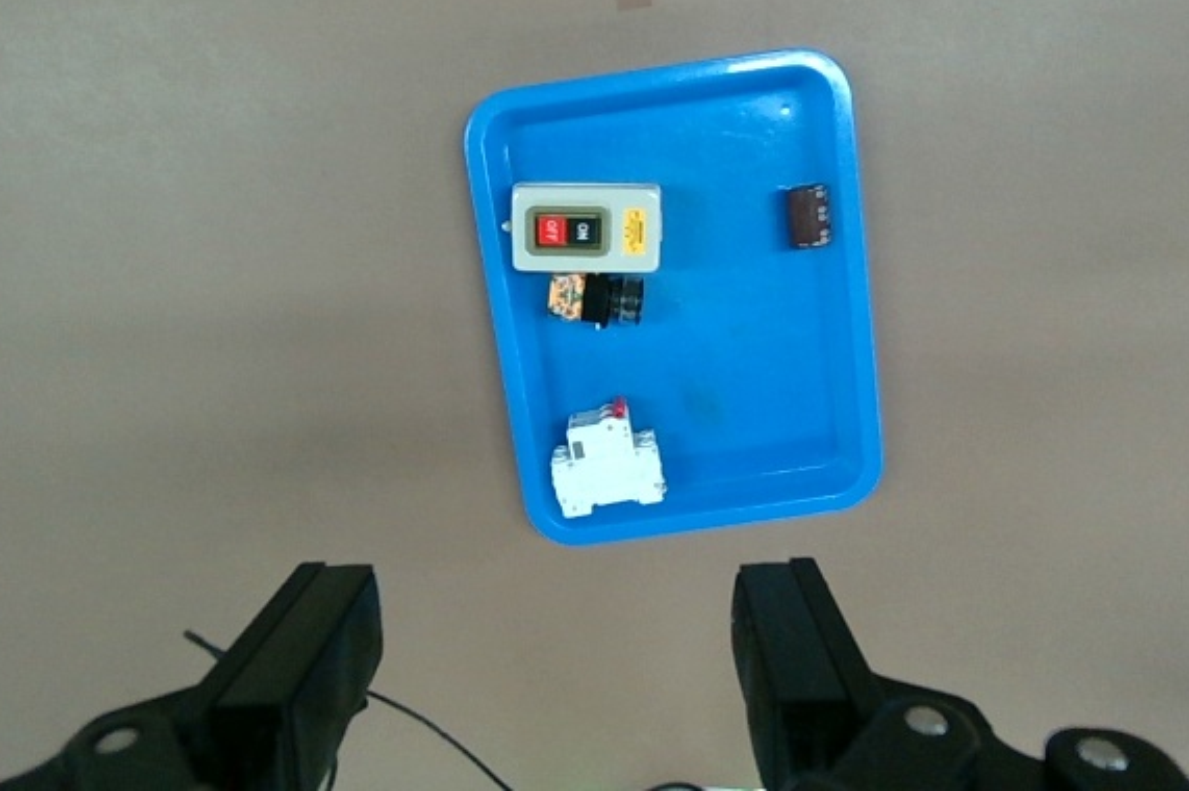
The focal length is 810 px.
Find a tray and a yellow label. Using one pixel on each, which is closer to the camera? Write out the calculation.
Tray: pixel (748, 363), depth ≈ 59.2 cm
Yellow label: pixel (636, 219), depth ≈ 52.2 cm
Comparison: 52.2 < 59.2
Closer to the camera: yellow label
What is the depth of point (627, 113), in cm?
55.7
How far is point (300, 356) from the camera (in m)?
0.591
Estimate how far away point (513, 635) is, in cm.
63.3
